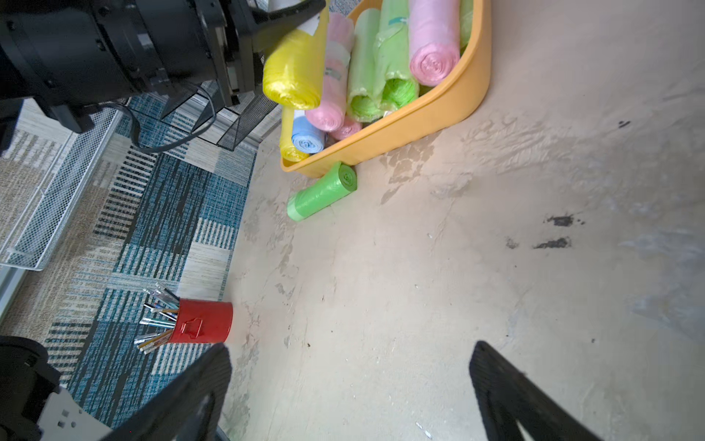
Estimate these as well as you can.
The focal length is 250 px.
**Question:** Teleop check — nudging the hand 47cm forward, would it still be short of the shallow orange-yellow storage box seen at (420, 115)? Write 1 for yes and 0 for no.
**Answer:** 0

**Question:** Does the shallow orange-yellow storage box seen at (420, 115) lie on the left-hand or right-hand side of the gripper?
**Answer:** right

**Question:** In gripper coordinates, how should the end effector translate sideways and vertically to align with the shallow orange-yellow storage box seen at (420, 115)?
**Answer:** 7.3cm right, 6.3cm up

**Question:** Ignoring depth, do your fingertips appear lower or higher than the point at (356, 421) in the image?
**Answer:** higher

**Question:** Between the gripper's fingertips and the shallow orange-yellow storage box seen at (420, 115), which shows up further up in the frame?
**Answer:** the shallow orange-yellow storage box seen at (420, 115)

